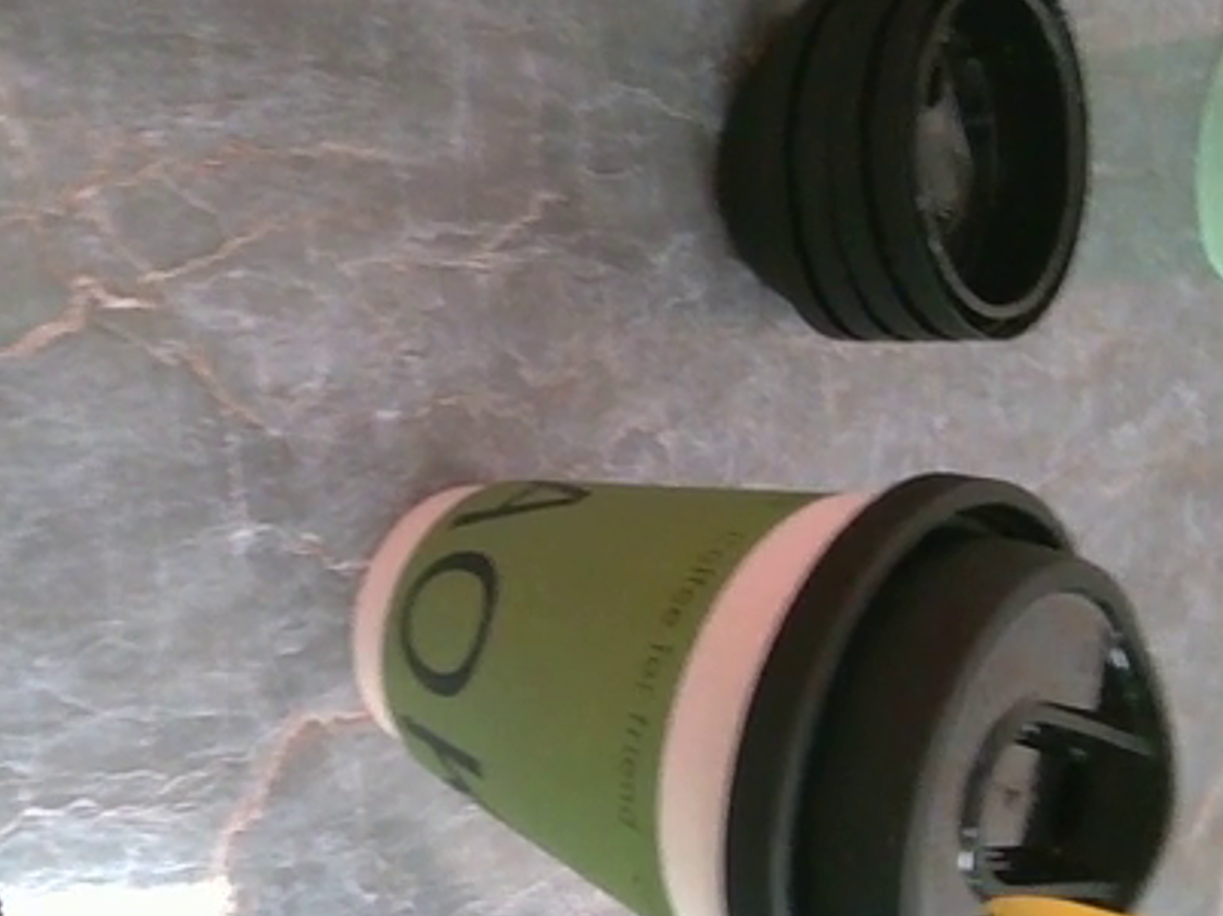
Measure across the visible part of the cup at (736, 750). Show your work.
Real size ≈ 7.9 cm
Edges: (622, 903), (943, 475)
Apparent size = √((943 - 622)² + (903 - 475)²) = 535 px
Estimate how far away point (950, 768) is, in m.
0.148
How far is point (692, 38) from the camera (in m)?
0.287
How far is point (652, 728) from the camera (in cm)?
16.9
